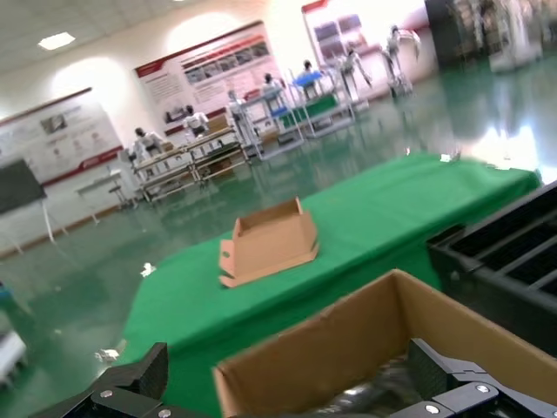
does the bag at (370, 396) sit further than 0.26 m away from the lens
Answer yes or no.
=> Yes
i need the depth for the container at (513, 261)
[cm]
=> ~40.1 cm
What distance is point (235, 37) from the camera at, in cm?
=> ~821.4 cm
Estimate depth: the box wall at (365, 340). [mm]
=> ~417 mm
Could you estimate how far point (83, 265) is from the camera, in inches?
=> ~187.7 in
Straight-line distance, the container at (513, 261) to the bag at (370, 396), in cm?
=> ~23.5 cm
